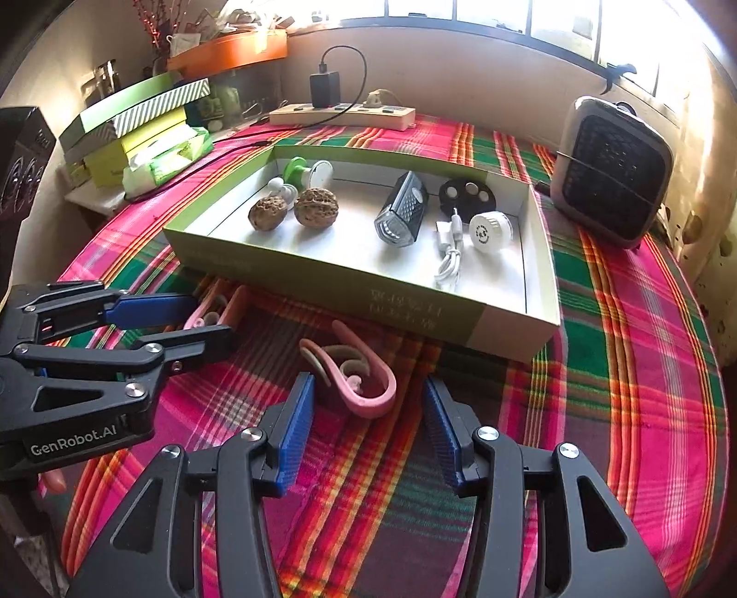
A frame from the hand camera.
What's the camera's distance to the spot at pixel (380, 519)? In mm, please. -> ~90mm
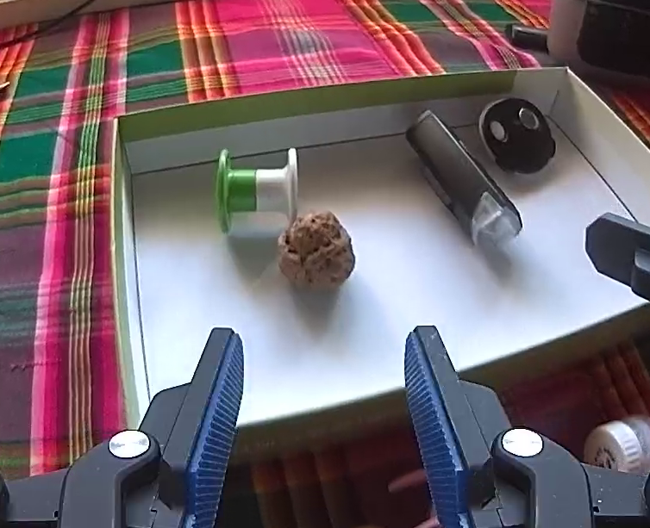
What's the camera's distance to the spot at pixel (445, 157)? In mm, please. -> ~219mm
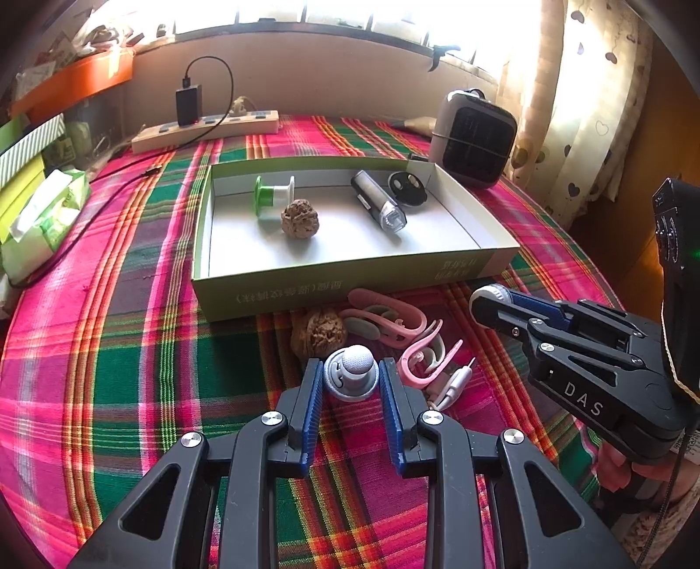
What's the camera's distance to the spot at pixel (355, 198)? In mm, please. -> ~249mm
